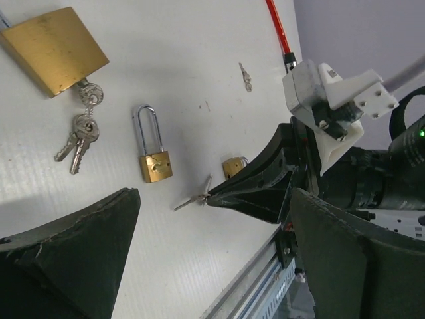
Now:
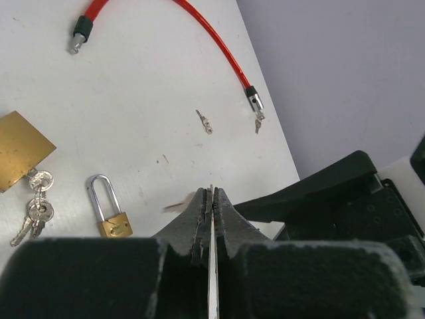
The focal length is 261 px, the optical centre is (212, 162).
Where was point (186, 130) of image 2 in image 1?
[228, 81]
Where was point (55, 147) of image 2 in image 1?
[108, 61]
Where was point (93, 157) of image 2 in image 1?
[141, 85]
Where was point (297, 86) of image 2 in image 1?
[334, 62]
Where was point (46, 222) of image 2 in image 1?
[91, 143]
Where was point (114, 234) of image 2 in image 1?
[156, 171]
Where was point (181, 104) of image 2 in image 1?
[227, 52]
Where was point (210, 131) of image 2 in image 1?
[250, 89]
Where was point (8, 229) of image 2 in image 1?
[52, 141]
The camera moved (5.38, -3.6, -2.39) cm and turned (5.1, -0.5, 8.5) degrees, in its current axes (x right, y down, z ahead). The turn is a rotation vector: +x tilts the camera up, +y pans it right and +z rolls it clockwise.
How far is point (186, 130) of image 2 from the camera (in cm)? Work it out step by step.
In image 1: (228, 81)
Lens distortion: small
Without the rotation = (228, 81) rotated by (-5.1, 0.5, -8.5) degrees = (220, 104)
Disparity in x = 220 - 186 = 34 px
Pixels from centre = 220 - 212 = 8 px
Depth = (focal length * move right - pixels from centre * move ahead) / disparity = (261 * 5.38 - 8 * (-2.39)) / 34 = (1404.18 - (-19.12)) / 34 = 1423.3 / 34 = 41.9 cm
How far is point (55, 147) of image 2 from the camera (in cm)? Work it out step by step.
In image 1: (108, 61)
Lens distortion: small
Without the rotation = (108, 61) rotated by (-5.1, 0.5, -8.5) degrees = (102, 103)
Disparity in x = 102 - 55 = 47 px
Pixels from centre = 102 - 212 = -110 px
Depth = (focal length * move right - pixels from centre * move ahead) / disparity = (261 * 5.38 - (-110) * (-2.39)) / 47 = (1404.18 - 262.9) / 47 = 1141.28 / 47 = 24.3 cm
